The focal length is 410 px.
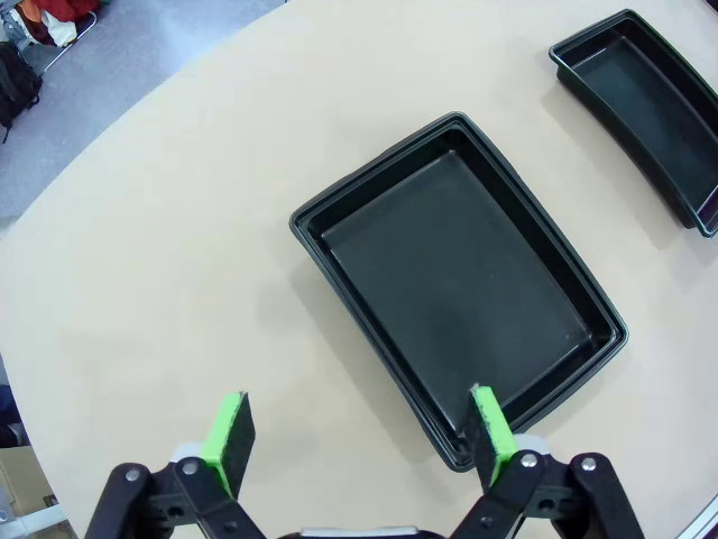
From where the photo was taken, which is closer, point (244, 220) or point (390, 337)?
point (390, 337)

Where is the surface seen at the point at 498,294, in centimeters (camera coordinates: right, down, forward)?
(9.2, 1.3, 25.4)

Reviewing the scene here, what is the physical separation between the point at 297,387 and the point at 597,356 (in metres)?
0.194

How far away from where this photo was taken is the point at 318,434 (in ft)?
0.830

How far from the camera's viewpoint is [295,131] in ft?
0.966

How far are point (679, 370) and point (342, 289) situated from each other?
0.843 ft

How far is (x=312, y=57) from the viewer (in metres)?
0.306

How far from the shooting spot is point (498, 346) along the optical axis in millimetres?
248

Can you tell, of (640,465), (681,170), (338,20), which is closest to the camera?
(640,465)

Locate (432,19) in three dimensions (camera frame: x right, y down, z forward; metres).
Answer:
(0.065, -0.223, 0.301)

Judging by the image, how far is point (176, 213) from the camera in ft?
0.967

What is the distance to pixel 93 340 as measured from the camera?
11.24 inches

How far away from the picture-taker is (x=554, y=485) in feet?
0.286

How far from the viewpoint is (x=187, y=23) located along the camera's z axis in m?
1.404

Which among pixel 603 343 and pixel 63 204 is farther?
pixel 63 204

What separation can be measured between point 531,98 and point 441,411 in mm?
243

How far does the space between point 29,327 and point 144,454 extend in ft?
0.591

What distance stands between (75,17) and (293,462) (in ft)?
7.793

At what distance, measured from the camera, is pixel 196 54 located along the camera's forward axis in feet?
4.429

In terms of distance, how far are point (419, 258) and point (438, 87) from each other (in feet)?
0.457

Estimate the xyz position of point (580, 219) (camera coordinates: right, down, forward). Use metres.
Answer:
(0.159, -0.039, 0.257)

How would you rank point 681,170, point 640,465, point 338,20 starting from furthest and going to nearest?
point 338,20, point 681,170, point 640,465

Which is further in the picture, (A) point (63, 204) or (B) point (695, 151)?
(A) point (63, 204)
